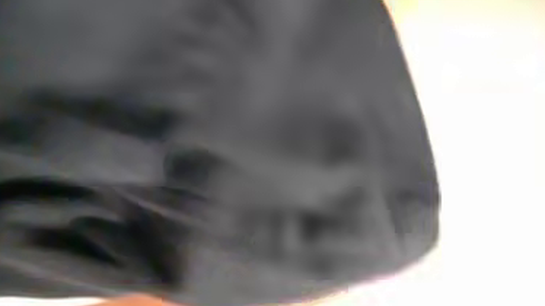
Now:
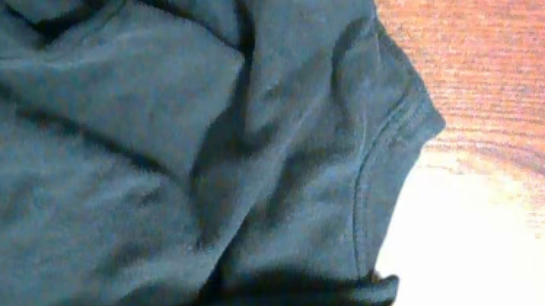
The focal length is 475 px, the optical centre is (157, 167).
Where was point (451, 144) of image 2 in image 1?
out of view
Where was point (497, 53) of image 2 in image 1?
out of view
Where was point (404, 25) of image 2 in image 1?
out of view
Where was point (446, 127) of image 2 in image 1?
out of view
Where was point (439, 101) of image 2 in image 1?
out of view
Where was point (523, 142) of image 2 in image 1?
out of view
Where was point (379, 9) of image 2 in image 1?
out of view
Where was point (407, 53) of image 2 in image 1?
out of view
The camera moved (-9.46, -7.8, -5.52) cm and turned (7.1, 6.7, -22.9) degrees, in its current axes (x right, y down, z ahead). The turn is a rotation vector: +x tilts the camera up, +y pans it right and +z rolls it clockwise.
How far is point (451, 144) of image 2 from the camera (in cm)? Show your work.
In image 1: out of view, so can't triangulate
Estimated depth ≈ 22.1 cm
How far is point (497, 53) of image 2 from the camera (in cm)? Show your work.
In image 1: out of view, so can't triangulate
Estimated depth ≈ 21.2 cm
